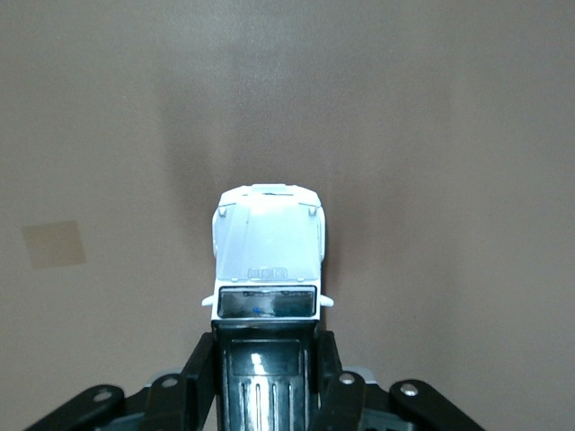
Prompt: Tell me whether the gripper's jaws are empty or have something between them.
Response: The jaws have something between them.

Prompt: Where along the depth axis is the tiny boxy white toy jeep at 268,247, counting from the camera? Answer in a sentence.
Response: The camera sees the tiny boxy white toy jeep at 268,247 at a depth of 15.2 centimeters.

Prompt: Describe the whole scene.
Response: A white and black toy vehicle is seen from above, with its rear part between two black gripper fingers at the bottom of the view. Beneath it is a plain greyish-beige surface with soft shadows and a shiny area. A small tan square patch lies on the surface to the left.

Prompt: Say the depth of the surface at 336,121. Answer in a sentence.
Response: Seen from the camera, the surface at 336,121 lies at a depth of 17.1 centimeters.

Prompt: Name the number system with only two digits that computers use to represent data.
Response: Binary

Prompt: Could you estimate how far the surface at 310,359 is from the camera? Answer in a sentence.
Response: The distance from the camera to the surface at 310,359 is 14.0 centimeters.

Prompt: The surface at 220,15 — depth? Answer in a sentence.
Response: The surface at 220,15 sits 16.3 centimeters from the camera.

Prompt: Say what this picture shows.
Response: It shows a white and black toy vehicle between black gripper fingers over a plain greyish-beige surface.

